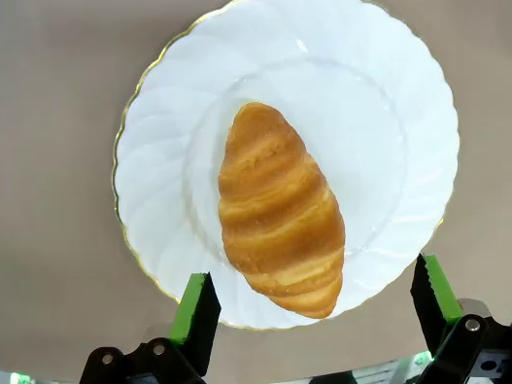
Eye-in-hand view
Width across the golden-brown ridged croissant at (280, 210), please. Give it in cm. -> 6.6
What is the distance between the camera and the golden-brown ridged croissant at (280, 210) (cm)? -> 17.8
